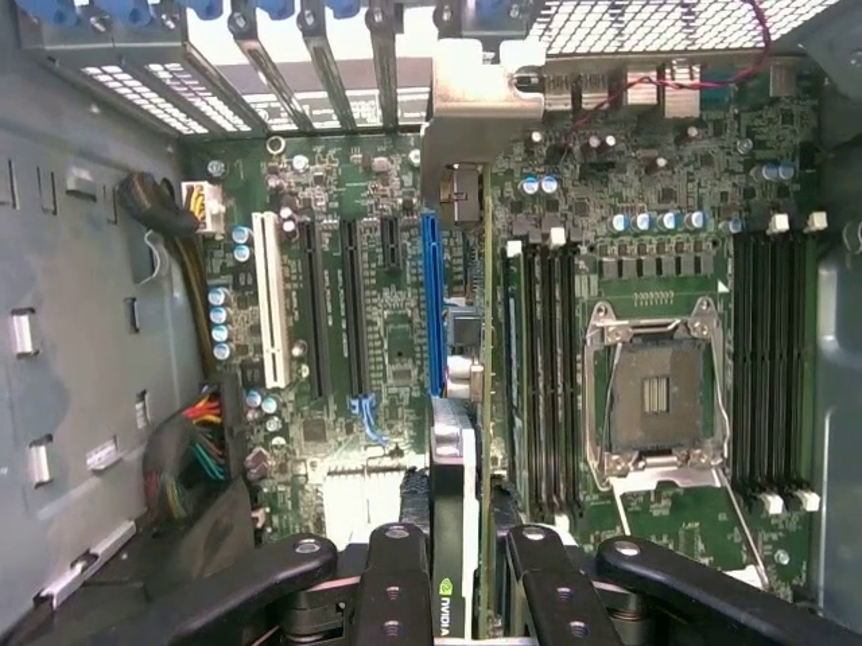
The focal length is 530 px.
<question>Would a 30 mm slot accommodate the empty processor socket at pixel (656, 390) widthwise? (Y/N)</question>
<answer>N.</answer>
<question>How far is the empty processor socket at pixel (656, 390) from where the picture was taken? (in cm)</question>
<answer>28.4 cm.</answer>
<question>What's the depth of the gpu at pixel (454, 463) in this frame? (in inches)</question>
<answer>5.2 in.</answer>
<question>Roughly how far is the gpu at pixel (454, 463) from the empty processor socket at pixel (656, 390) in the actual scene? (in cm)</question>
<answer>19.2 cm.</answer>
